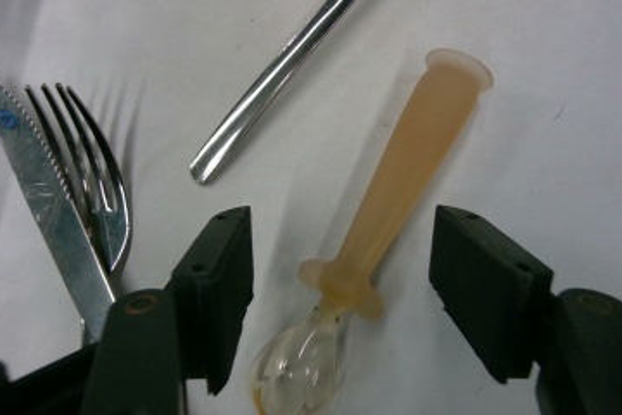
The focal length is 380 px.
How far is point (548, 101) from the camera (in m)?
0.118
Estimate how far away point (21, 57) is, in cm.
13.5
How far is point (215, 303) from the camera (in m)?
0.066
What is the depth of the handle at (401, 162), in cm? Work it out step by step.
Actual size ≈ 8.8 cm
Endpoints: (334, 303), (455, 52)
Size in the image = √((455 − 334)² + (303 − 52)²) = 279 px
Depth = focal length × actual size / size in the image = 380 × 8.8 / 279 = 12.0 cm
